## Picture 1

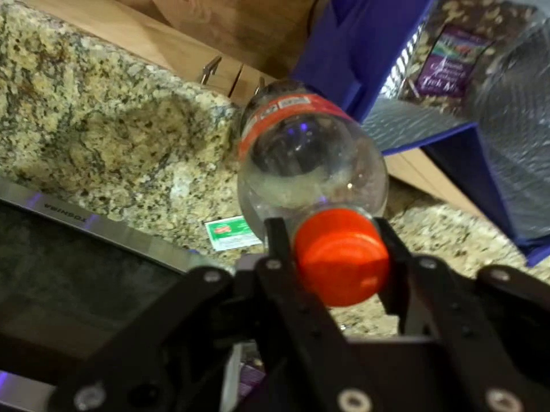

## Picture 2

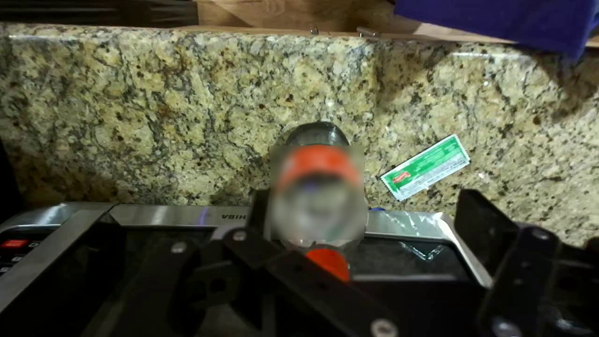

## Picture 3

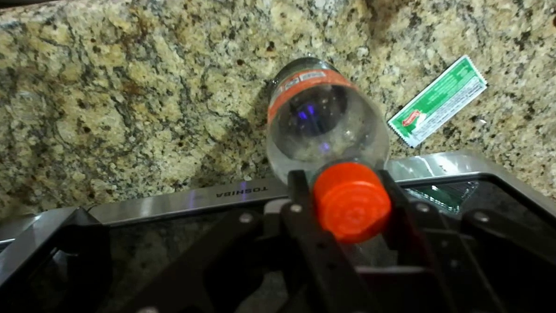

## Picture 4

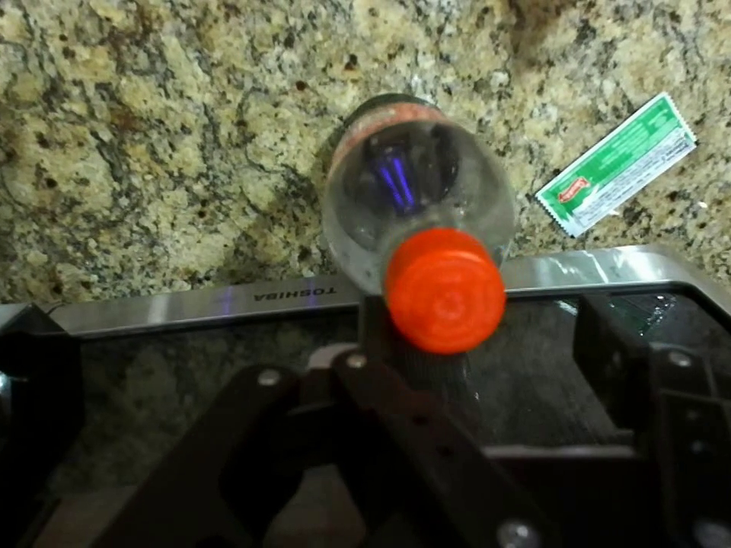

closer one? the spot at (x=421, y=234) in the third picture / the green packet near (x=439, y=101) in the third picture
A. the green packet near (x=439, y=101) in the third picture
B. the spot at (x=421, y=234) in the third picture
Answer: B
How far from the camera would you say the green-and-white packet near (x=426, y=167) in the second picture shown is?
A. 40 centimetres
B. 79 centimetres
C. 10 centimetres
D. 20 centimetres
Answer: A
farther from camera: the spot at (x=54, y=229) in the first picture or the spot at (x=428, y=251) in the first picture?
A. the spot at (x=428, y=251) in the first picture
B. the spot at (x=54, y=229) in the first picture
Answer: A
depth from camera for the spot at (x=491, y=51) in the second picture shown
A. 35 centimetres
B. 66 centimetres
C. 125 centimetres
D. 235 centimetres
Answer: A
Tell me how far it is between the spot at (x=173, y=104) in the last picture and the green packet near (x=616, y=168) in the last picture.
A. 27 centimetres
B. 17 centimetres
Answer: A
